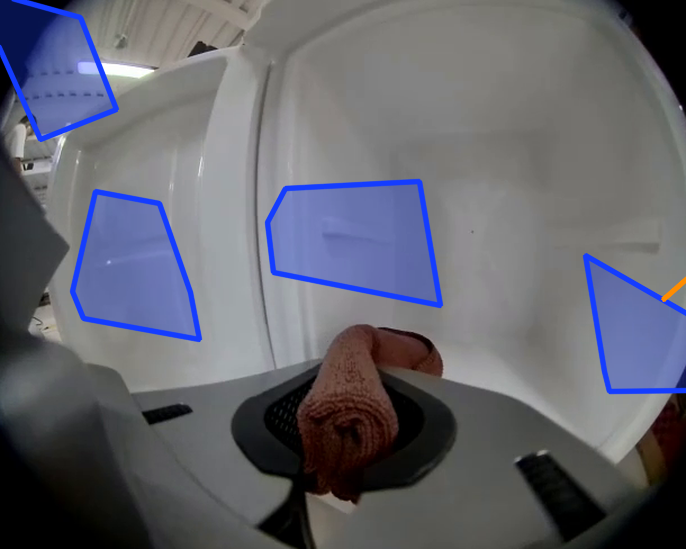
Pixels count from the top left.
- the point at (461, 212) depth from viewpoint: 0.167 m
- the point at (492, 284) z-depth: 0.161 m
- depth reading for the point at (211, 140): 0.075 m
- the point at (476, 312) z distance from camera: 0.174 m
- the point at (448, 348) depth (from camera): 0.192 m
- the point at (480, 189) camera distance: 0.150 m
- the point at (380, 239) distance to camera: 0.179 m
